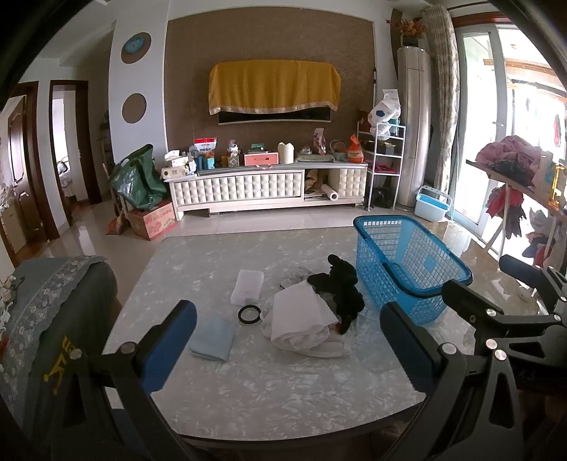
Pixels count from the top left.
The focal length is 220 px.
If you measured straight from the marbled table near <269, 390> to the green bag near <138, 179> with a ruler, what would you get, in cm? Round it. Don't use digits. one hundred sixty-five centimetres
Can you see whether the marbled table near <269, 390> or the pale blue folded cloth near <212, 336> is farther from the camera? the pale blue folded cloth
If you measured straight from the pale blue folded cloth near <212, 336> to point <422, 195> with a ruler, what would you get, in cm? Round it. Don't use digits. two hundred seventeen centimetres
Is point <422, 195> out past 300 centimetres from the camera? Answer yes or no. no
How far off is the green bag near <138, 179> from whoever took this picture, in cm? Round it. Don't use digits. one hundred thirty-two centimetres
What is the distance between the camera and point <416, 179>, in cm? Round it. Don't use digits. one hundred seventy-eight centimetres
Of the two, point <306, 383> and point <236, 324>, which one is farther back? point <236, 324>
